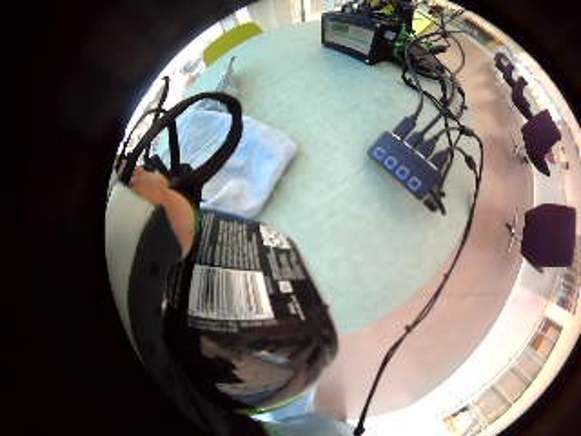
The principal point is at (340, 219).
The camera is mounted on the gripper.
depth to point (244, 186) (millimeters): 159
point (231, 158)/point (443, 198) closer to camera: point (231, 158)
Distance (point (443, 198), point (354, 273)) (millimeters): 171
3D distance between point (231, 158) and point (440, 258) (millimeters): 342
depth of point (440, 258) (millimeters): 198
distance point (244, 186) to point (378, 313) (millimeters): 269
point (378, 313) depth value (millimeters): 204
